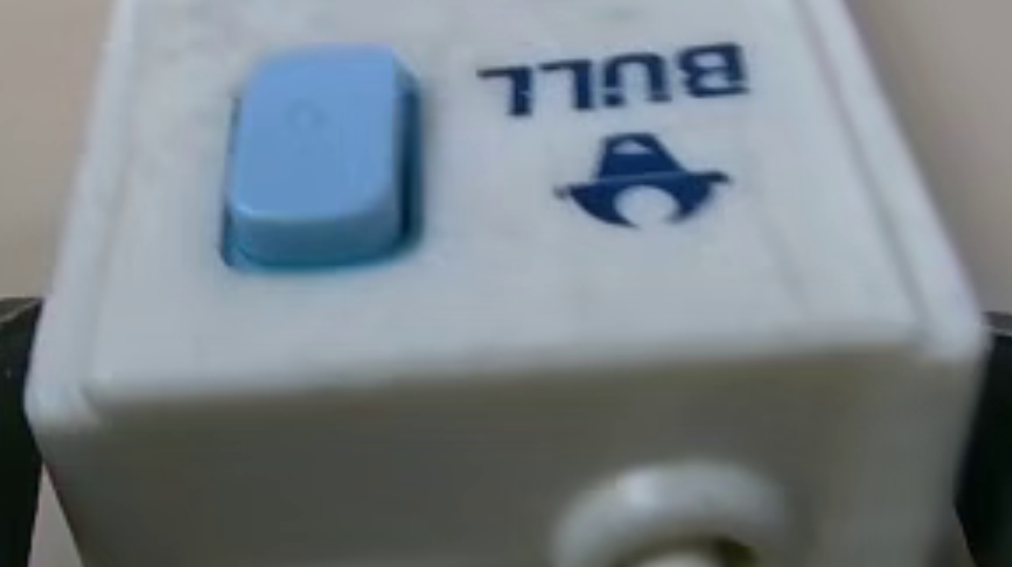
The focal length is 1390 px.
From the camera, how far is the blue switch at (327,113) in cm? Return JSON.

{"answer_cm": 8.8}

From this photo, how wide is the blue switch at (327,113) in cm? Return JSON.

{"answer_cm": 1.1}

If I'm looking through this camera, how far away is the charger at (513,306) in cm? Return JSON.

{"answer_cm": 7.9}

